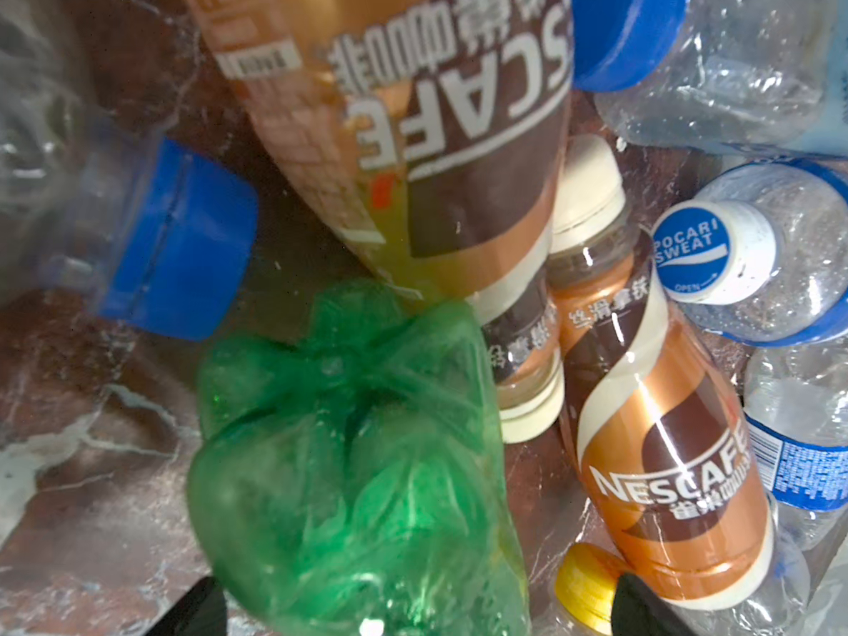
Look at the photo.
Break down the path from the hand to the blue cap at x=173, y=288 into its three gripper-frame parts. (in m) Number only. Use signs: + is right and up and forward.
[-0.037, +0.059, +0.008]
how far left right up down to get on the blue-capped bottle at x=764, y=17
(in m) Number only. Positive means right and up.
[+0.081, +0.098]
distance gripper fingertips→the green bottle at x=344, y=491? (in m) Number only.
0.037
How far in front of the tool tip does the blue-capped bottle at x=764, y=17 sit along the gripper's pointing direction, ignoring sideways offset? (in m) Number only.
0.066
